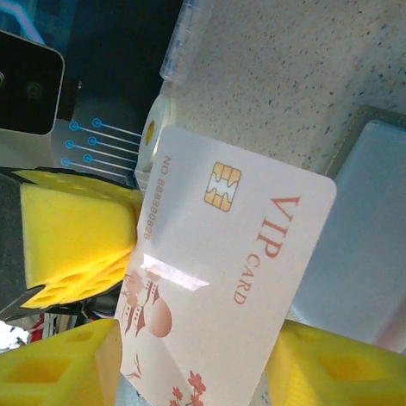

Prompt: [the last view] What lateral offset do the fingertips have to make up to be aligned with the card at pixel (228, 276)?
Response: Right by 1cm.

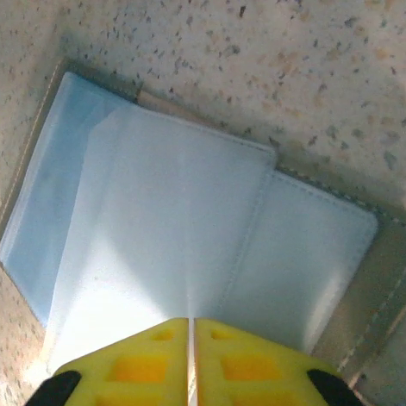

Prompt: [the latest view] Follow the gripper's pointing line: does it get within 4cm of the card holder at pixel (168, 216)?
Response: Yes.

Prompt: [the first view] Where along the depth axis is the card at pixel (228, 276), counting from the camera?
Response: Approx. 9cm.

